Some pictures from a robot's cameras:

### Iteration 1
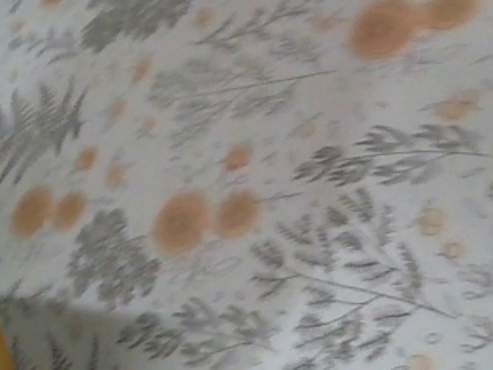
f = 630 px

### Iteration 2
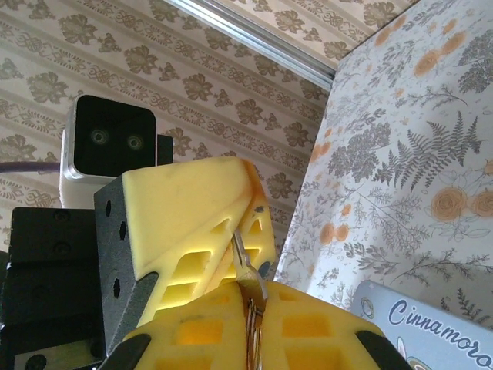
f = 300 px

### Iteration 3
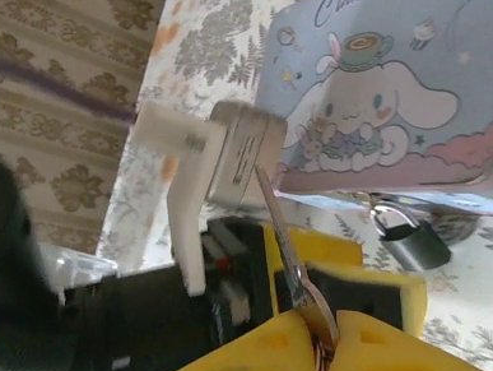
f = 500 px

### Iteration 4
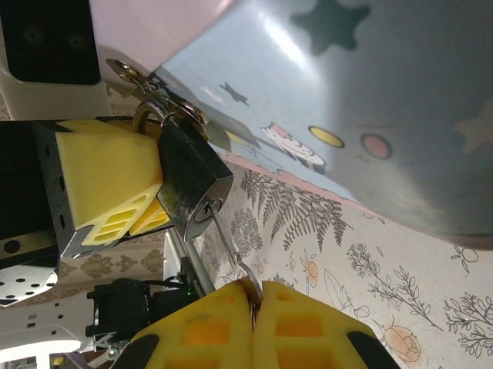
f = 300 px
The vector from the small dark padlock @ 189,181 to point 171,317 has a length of 4 centimeters.
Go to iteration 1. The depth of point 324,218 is 34 centimeters.
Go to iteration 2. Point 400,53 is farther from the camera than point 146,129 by 35 centimeters.
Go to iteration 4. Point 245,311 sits 7 centimeters from the camera.
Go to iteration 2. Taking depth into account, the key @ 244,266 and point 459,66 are 45 centimeters apart.
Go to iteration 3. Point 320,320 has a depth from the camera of 9 centimeters.
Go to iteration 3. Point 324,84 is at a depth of 28 centimeters.
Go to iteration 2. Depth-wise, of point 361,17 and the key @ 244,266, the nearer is the key @ 244,266.
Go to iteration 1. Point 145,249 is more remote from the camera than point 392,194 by 8 centimeters.
